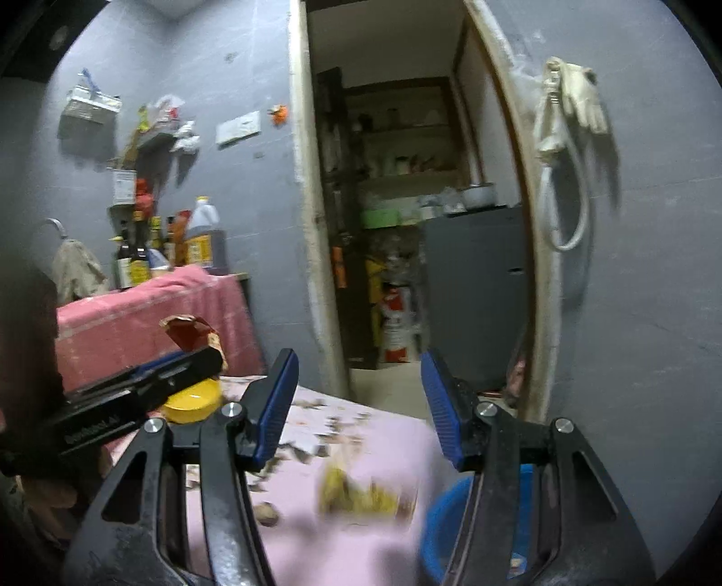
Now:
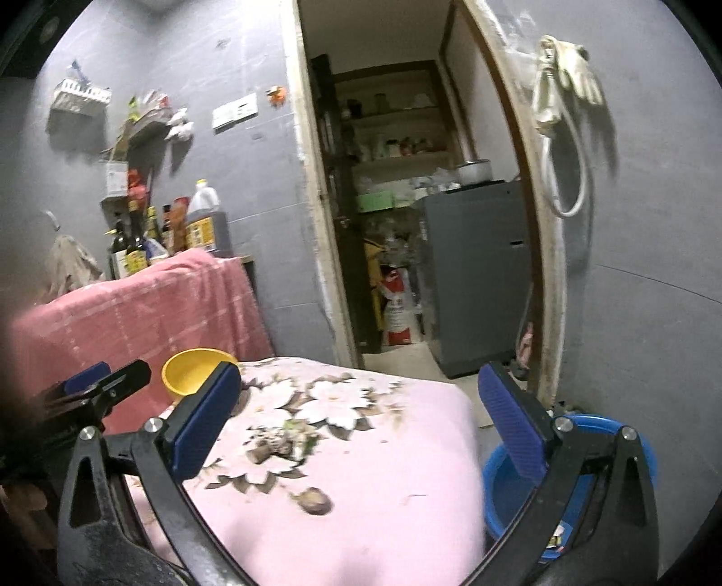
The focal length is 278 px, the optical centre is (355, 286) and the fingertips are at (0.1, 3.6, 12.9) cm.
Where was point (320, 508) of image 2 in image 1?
[269, 521]
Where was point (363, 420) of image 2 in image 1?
[324, 447]
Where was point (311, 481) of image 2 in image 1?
[267, 497]
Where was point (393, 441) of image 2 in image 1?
[347, 470]
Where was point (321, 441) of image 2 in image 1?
[283, 461]
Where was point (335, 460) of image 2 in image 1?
[292, 481]
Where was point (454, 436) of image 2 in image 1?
[407, 472]
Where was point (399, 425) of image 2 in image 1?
[356, 456]
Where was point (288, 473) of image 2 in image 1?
[251, 486]
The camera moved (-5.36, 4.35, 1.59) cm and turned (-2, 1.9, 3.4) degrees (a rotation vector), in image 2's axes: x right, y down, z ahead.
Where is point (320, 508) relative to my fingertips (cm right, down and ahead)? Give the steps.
Match in image 1: (269, 521)
Lens distortion: too large to triangulate
Estimated depth ≈ 21.4 cm
Right of the camera ≈ -3.6 cm
Down from the camera ≈ 22.7 cm
Offset = (right, down, depth) - fingertips = (-3.6, 22.7, 21.4) - (0.1, 3.6, 12.9) = (-3.7, 19.1, 8.5) cm
Between the fingers? no
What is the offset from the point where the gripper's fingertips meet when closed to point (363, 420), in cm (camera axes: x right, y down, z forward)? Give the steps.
Match in image 1: (324, 447)
Lens distortion: too large to triangulate
Estimated depth ≈ 34.6 cm
Right of the camera ≈ 1.1 cm
Down from the camera ≈ 18.2 cm
Offset = (right, down, depth) - fingertips = (1.1, 18.2, 34.6) - (0.1, 3.6, 12.9) = (1.0, 14.6, 21.7) cm
Between the fingers? no
